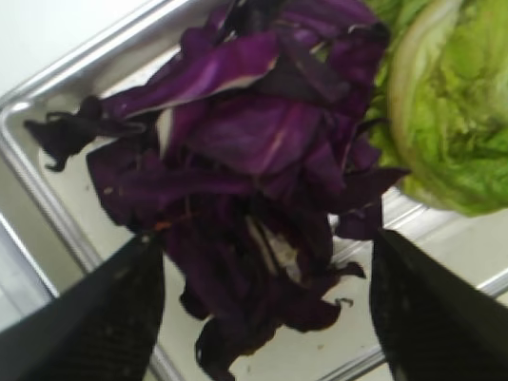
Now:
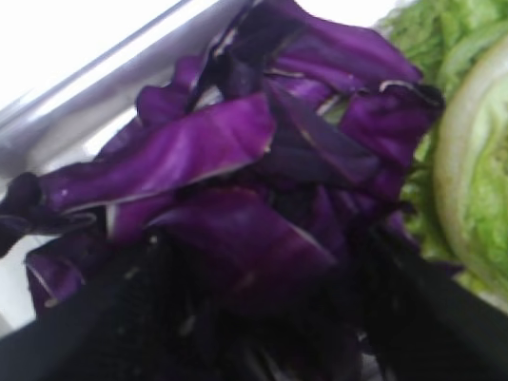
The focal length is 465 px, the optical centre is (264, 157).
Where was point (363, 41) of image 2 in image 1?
[343, 1]
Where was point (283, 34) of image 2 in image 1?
out of view
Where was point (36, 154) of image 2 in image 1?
[99, 82]
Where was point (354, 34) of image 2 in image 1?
out of view
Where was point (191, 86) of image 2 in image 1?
[219, 27]
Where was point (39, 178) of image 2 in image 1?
[100, 100]
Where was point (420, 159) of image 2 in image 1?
[379, 84]
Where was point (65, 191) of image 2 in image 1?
[124, 105]
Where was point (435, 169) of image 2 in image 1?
[388, 93]
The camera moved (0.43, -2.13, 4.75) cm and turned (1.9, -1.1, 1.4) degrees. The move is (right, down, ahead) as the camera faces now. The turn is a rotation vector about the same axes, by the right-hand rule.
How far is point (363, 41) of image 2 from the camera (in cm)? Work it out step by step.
Match in image 1: (343, 1)
Lens distortion: small
Corrected for the turn = (343, 1) rotated by (-1.9, 1.1, -1.4) degrees = (348, 16)
Shift in y = 16 − 41 = -25 px
Pixels from centre = 16 − 157 = -141 px
Depth = (focal length × move down − pixels from centre × move ahead) ÷ shift = (465 × (-2.13) − (-141) × 4.75) ÷ (-25) = (-990.45 − (-669.75)) ÷ (-25) = -320.7 ÷ (-25) = 12.8 cm
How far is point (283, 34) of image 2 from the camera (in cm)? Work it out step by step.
Match in image 1: out of view, so can't triangulate
Depth ≈ 11.4 cm
